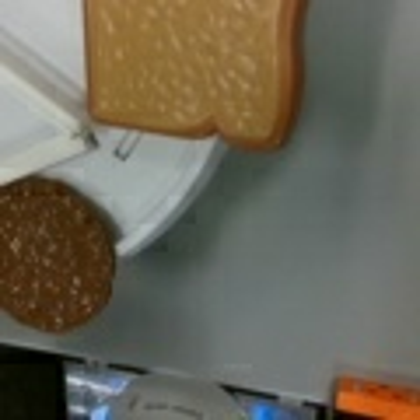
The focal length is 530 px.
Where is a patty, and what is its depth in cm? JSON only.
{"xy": [54, 253], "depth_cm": 24.1}
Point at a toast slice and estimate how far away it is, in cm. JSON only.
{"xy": [194, 64], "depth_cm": 18.3}
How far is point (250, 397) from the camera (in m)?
0.51
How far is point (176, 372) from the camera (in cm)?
37.2
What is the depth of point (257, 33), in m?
0.17
